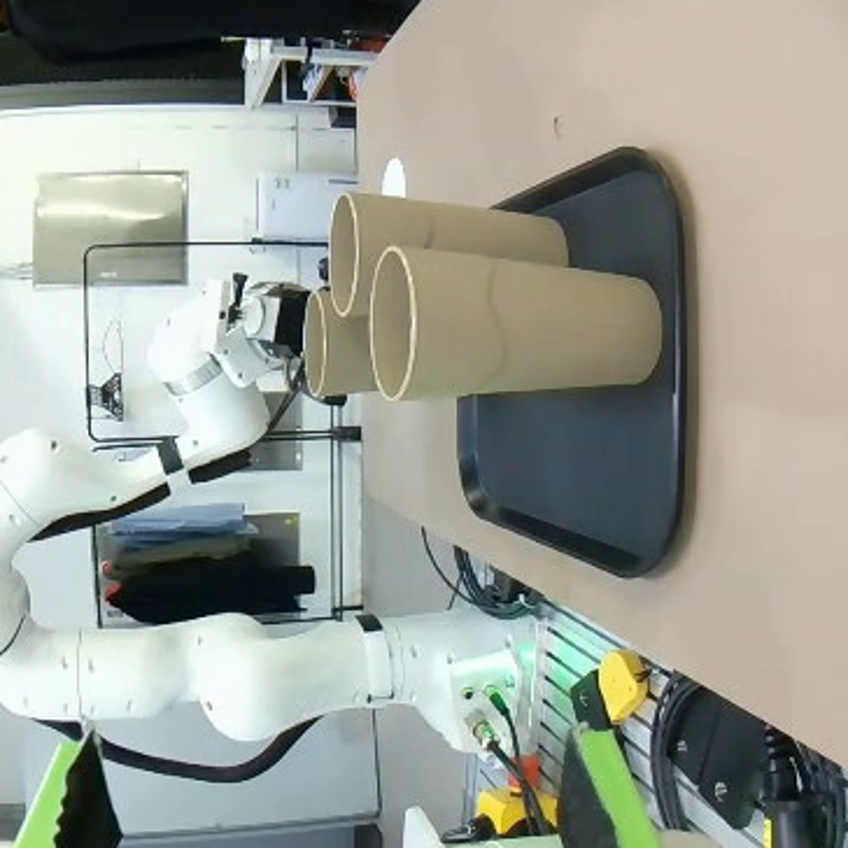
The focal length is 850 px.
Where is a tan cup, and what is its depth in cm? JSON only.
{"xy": [460, 322], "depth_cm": 42.4}
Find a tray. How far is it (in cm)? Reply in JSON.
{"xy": [578, 467], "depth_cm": 57.2}
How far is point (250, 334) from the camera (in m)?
0.86
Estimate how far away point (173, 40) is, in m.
2.20
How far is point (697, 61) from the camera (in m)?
0.39
